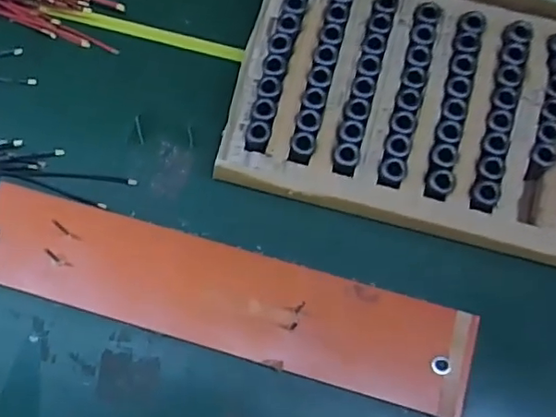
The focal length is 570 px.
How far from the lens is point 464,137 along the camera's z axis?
0.422 metres

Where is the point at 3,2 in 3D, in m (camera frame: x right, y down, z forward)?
(-0.221, -0.165, 0.442)

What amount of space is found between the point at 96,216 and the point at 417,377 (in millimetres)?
247

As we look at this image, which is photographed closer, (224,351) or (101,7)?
(224,351)

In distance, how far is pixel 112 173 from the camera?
16.21 inches

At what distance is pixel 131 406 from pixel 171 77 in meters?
0.247

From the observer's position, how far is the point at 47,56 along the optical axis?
43.6 cm

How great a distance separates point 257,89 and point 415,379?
229 millimetres

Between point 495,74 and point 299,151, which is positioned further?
point 495,74

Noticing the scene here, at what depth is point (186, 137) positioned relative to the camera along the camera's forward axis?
428mm

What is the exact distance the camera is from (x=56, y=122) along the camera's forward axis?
41.9cm

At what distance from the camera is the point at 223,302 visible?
0.391 meters

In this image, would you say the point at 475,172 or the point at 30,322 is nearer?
the point at 30,322

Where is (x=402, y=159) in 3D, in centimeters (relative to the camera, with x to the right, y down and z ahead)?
(8.1, -3.2, 40.8)

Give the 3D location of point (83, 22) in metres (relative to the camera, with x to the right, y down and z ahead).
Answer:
(-0.154, -0.146, 0.444)

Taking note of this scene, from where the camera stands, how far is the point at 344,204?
1.342ft

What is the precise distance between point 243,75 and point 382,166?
121 millimetres

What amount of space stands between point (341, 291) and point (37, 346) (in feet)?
0.702

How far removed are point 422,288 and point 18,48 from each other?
35.5cm

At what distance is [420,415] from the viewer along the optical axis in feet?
1.263

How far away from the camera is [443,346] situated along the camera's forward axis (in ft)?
1.288
